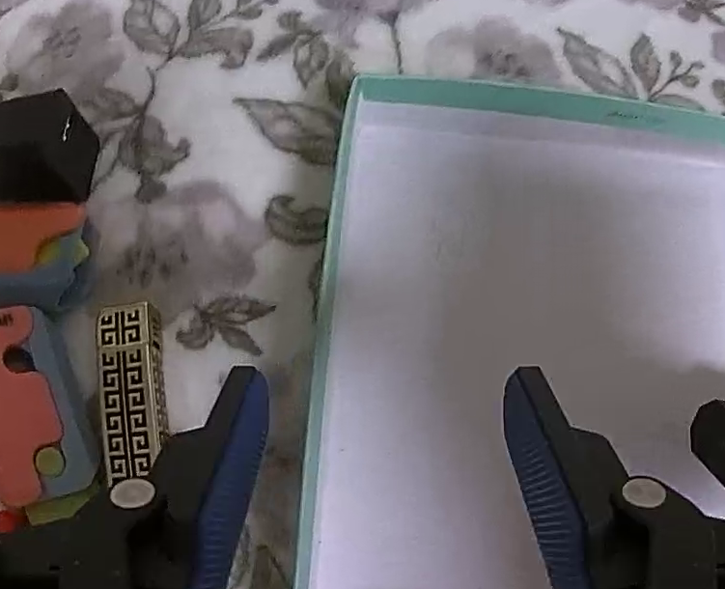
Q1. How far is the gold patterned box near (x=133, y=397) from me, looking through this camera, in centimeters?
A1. Approximately 18.6 cm.

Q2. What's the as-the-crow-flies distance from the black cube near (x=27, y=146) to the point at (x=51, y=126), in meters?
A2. ~0.012 m

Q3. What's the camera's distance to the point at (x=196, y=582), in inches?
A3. Looks like 2.9 in.

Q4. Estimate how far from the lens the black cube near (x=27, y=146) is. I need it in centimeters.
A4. It's 18.7 cm away.

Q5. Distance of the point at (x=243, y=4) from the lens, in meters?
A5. Roughly 0.254 m.

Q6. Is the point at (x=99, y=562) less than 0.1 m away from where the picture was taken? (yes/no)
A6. yes

